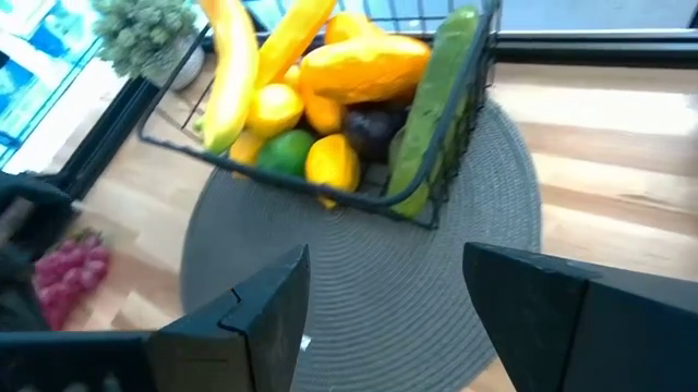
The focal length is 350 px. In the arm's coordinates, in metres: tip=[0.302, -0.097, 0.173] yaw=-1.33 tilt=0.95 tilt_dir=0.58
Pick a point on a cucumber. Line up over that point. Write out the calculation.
Cucumber: at (454, 36)
Where the gripper would land: (478, 337)
Offset right in the image ≈ 0.030 m, after correcting for the viewing angle (in raw pixels, the point is left of the landing spot)
Offset up in the image ≈ 0.190 m
Image right, in the arm's axes = (cos(yaw), sin(yaw)) = (cos(-1.33), sin(-1.33)) = (0.238, -0.971)
Image up, in the arm's axes = (-sin(yaw), cos(yaw)) = (0.971, 0.238)
Move = offset right · image right + offset up · image up = 0.030 · (0.238, -0.971) + 0.190 · (0.971, 0.238) = (0.192, 0.016) m
Goal = tip + move = (0.302, -0.097) + (0.192, 0.016) = (0.494, -0.081) m
Distance to move = √(0.192² + 0.016²) = 0.193 m
Lined up before moving (within 0.02 m)? 0.193 ≥ 0.02, so no
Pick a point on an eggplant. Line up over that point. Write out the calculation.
Eggplant: at (374, 119)
Where the gripper would land: (478, 337)
Offset right in the image ≈ -0.050 m
Offset up in the image ≈ 0.174 m
Image right, in the arm's axes = (cos(yaw), sin(yaw)) = (cos(-1.33), sin(-1.33)) = (0.238, -0.971)
Image up, in the arm's axes = (-sin(yaw), cos(yaw)) = (0.971, 0.238)
Move = offset right · image right + offset up · image up = -0.050 · (0.238, -0.971) + 0.174 · (0.971, 0.238) = (0.157, 0.090) m
Goal = tip + move = (0.302, -0.097) + (0.157, 0.090) = (0.459, -0.007) m
Distance to move = √(0.157² + 0.090²) = 0.181 m
Lined up before moving (within 0.02 m)? 0.181 ≥ 0.02, so no
